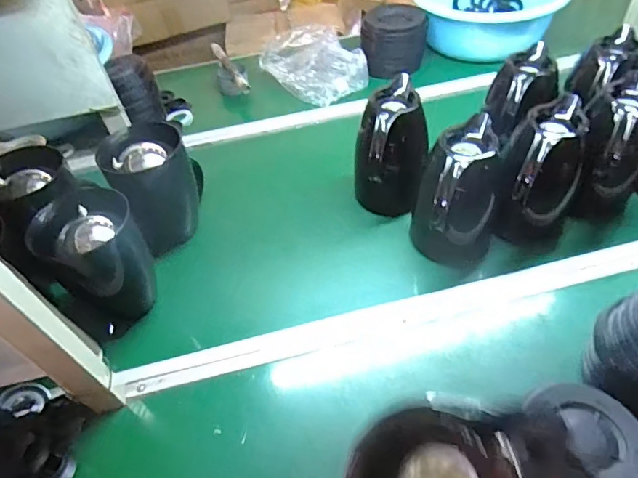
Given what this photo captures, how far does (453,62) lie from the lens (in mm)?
1127

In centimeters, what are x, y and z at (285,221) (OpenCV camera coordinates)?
(-6.2, -3.3, 82.6)

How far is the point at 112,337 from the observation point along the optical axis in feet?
2.229

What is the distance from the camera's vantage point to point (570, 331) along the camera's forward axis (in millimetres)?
617

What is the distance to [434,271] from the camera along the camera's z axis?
0.736 metres

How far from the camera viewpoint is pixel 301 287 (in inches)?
29.19

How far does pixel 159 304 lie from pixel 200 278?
7.8 cm

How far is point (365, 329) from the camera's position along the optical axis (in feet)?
2.121

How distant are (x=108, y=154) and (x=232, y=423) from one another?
44.0cm

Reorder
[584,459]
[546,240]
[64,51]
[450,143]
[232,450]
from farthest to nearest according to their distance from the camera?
[64,51], [546,240], [450,143], [232,450], [584,459]

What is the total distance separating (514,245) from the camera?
2.342 feet

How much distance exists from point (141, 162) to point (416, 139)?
437 mm

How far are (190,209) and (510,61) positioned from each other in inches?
23.57

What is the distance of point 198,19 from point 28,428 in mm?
1464

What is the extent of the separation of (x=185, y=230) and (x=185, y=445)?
1.149ft

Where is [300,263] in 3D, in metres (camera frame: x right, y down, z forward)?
(-0.032, 0.042, 0.762)

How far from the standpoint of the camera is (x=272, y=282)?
2.473 feet

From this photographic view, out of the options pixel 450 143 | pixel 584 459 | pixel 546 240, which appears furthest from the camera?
pixel 546 240

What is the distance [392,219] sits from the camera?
787 mm

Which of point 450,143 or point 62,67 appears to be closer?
point 450,143

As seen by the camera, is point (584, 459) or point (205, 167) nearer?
point (584, 459)

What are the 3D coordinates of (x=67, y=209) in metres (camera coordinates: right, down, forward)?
(-0.343, -0.040, 0.606)

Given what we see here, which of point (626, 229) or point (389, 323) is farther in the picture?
point (626, 229)
